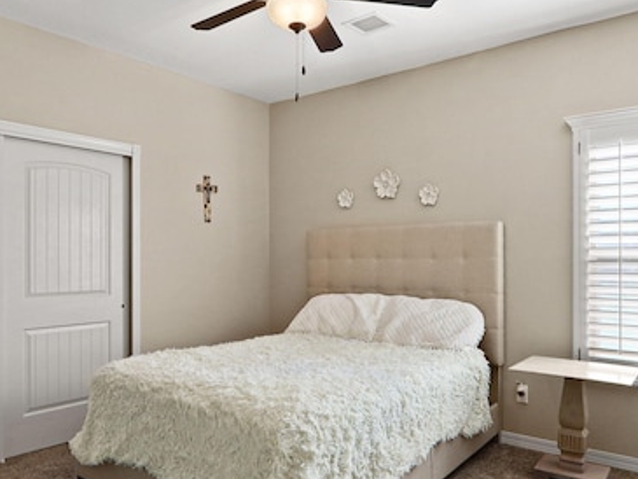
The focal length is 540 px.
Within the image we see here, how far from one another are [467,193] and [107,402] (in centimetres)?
271

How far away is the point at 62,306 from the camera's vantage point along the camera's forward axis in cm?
366

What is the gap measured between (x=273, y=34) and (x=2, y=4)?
160 centimetres

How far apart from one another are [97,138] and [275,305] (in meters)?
2.19

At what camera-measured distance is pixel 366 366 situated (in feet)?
9.53

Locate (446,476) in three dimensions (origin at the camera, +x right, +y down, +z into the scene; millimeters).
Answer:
(717, 1333, 3020)

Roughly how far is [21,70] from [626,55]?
373 cm

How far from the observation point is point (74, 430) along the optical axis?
3729 millimetres

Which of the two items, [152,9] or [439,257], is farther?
[439,257]

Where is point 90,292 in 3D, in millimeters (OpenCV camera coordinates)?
(-1613, 378, 3811)

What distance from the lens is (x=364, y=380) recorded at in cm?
260

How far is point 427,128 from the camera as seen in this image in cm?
414

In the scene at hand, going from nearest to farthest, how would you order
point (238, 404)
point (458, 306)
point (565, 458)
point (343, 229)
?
point (238, 404) → point (565, 458) → point (458, 306) → point (343, 229)

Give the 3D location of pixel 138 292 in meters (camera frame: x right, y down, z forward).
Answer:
(-1.34, 0.40, 4.04)

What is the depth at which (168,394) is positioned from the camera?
2437 millimetres

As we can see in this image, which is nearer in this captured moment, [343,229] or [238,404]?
[238,404]

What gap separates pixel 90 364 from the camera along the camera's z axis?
382cm

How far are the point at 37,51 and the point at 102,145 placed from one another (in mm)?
696

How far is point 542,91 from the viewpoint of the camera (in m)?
3.60

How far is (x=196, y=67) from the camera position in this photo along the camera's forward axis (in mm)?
4236

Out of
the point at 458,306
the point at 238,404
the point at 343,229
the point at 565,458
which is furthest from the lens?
the point at 343,229

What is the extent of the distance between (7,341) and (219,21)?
236 centimetres
